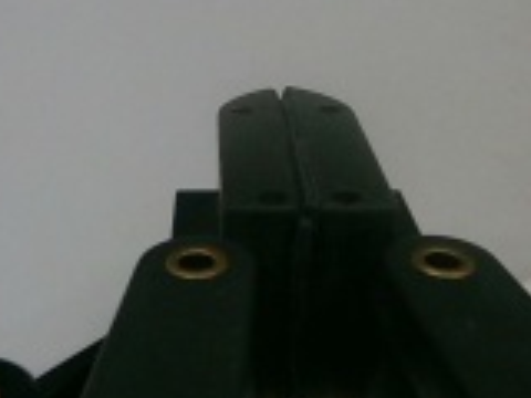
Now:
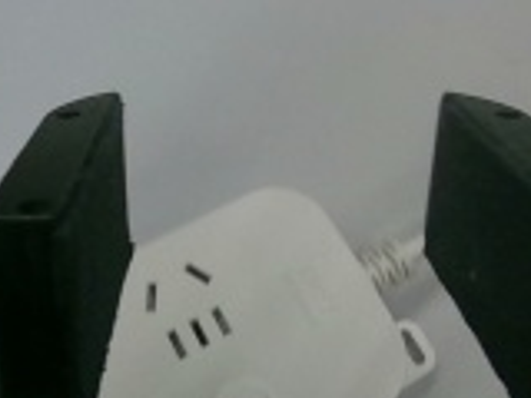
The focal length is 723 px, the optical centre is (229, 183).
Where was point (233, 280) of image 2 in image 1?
hidden
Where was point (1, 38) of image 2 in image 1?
[11, 123]
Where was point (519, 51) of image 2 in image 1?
[518, 153]
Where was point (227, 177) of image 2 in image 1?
hidden
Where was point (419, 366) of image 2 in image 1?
out of view
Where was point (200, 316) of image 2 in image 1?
hidden
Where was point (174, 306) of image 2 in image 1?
hidden
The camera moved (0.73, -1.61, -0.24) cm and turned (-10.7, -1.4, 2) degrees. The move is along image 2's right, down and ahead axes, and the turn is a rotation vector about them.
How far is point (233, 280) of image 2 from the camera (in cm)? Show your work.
Match in image 1: hidden, so can't triangulate
Depth ~ 19.3 cm
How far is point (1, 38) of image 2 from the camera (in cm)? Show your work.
Match in image 1: (11, 123)
Lens distortion: small
Corrected for the turn = (11, 123) rotated by (10.7, 1.4, -2) degrees = (19, -8)
Shift in y = -8 - 38 = -46 px
Pixels from centre = -8 - 183 = -191 px
Depth = (focal length * move down - pixels from centre * move ahead) / shift = (723 * (-1.61) - (-191) * (-0.24)) / (-46) = (-1164.03 - 45.84) / (-46) = -1209.87 / (-46) = 26.3 cm
